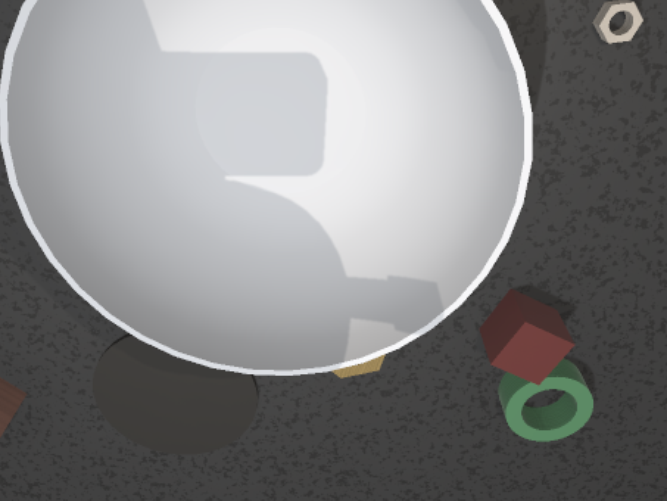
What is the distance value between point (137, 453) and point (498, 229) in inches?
11.41

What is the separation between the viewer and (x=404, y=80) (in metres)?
0.286

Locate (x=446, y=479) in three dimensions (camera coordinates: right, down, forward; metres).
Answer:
(0.076, 0.153, 0.430)

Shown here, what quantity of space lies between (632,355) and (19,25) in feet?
1.158

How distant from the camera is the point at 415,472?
1.399ft

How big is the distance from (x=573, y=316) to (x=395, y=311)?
0.128 metres

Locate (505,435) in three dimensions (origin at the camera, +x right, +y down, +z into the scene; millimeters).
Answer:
(110, 118, 409)

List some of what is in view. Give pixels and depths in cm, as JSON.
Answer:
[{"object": "block", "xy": [524, 338], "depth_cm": 33.2}, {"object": "bowl", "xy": [267, 158], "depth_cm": 31.3}, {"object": "nut", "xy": [627, 25], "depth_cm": 28.1}]

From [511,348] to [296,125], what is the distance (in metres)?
0.159

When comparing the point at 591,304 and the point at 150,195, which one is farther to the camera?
the point at 591,304

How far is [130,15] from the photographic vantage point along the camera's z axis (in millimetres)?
258

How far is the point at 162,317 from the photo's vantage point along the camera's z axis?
29.2 cm

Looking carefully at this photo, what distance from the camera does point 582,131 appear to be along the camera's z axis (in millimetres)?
310

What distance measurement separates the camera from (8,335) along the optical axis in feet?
1.221

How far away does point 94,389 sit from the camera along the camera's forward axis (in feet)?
1.270

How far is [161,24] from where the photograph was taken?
270 millimetres
